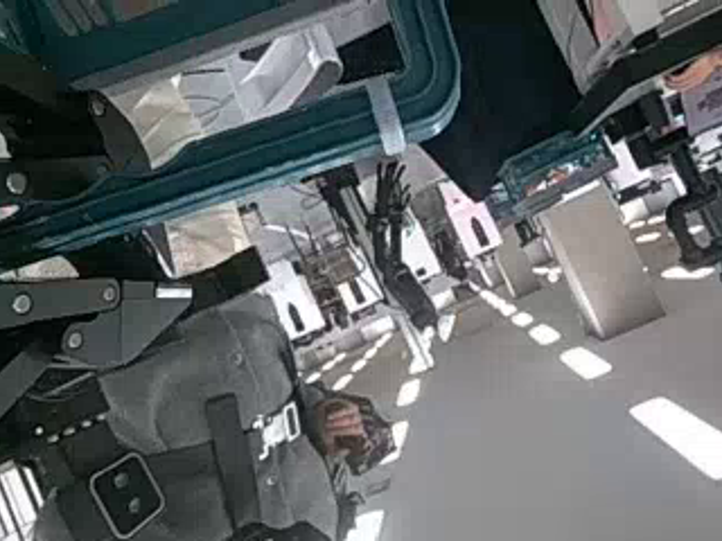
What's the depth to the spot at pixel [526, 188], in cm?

That's 221.0 centimetres.

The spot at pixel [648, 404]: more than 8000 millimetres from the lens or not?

no

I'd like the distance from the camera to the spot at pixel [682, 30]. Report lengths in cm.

It's 141.7 centimetres away.

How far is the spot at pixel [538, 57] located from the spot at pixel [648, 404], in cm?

That's roughly 302.1 centimetres.

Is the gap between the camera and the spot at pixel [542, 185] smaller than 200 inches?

yes

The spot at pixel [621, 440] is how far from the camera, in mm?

3510 millimetres or so.

